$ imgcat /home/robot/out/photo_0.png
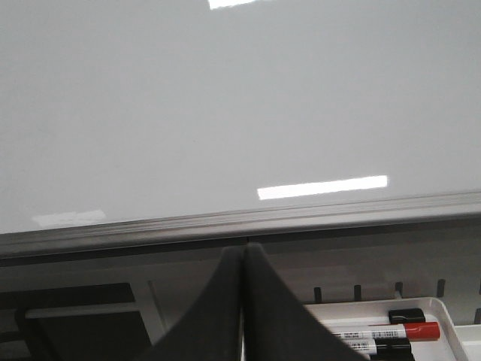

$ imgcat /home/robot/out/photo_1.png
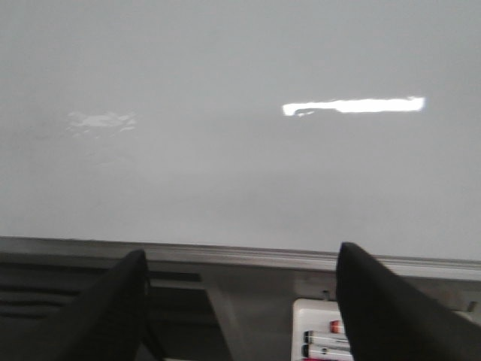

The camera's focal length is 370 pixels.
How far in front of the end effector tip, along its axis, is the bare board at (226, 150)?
9.0 in.

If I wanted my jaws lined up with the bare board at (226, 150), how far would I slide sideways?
0.5 in to the left.

